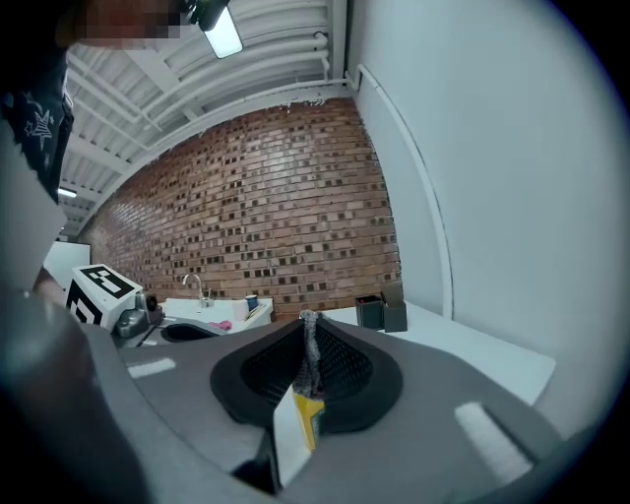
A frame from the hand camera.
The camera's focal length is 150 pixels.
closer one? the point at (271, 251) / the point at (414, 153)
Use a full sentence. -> Of the point at (271, 251) and the point at (414, 153), nearest the camera position is the point at (414, 153).
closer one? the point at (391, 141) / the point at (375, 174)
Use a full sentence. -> Of the point at (391, 141) and the point at (375, 174), nearest the camera position is the point at (391, 141).
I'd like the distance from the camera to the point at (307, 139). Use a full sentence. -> From the lens, the point at (307, 139) is about 92.4 centimetres away.
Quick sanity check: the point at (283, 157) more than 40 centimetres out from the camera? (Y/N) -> Y
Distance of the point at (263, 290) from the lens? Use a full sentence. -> In this image, the depth of the point at (263, 290) is roughly 86.6 centimetres.
